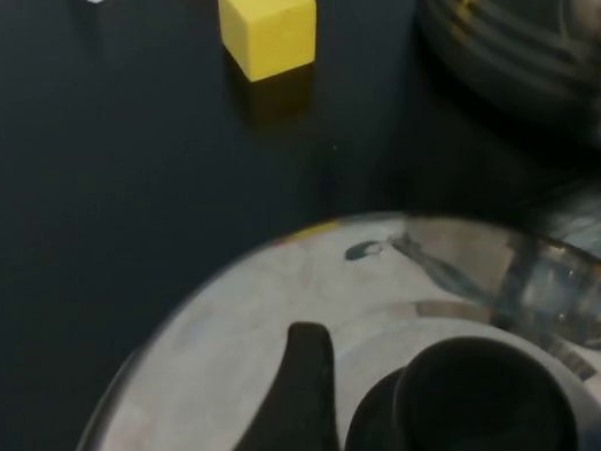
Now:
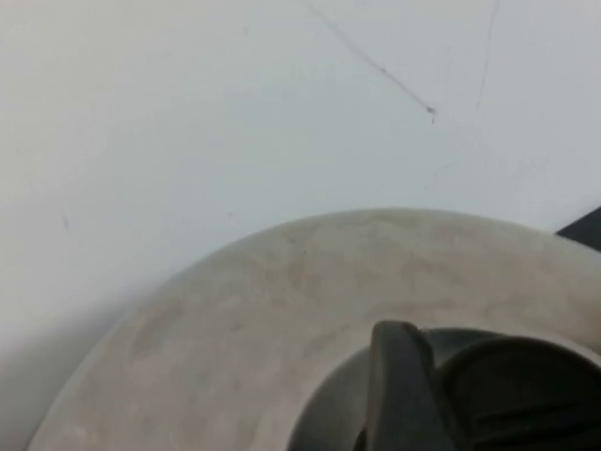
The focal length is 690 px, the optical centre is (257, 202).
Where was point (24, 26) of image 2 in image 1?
out of view
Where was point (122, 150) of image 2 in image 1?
out of view
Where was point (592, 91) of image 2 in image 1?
out of view
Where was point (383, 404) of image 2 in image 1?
on the gripper
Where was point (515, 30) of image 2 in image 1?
out of view
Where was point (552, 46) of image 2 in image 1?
out of view
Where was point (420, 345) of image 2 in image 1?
on the gripper
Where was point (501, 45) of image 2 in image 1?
out of view
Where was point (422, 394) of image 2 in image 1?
on the gripper
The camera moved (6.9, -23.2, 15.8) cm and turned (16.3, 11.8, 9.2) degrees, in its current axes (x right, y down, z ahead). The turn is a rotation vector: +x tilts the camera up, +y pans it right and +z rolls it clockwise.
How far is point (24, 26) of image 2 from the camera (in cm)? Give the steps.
Match in image 1: out of view, so can't triangulate
Depth by eye ≈ 25.2 cm
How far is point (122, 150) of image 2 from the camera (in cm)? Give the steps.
Match in image 1: out of view, so can't triangulate
Depth by eye ≈ 29.3 cm
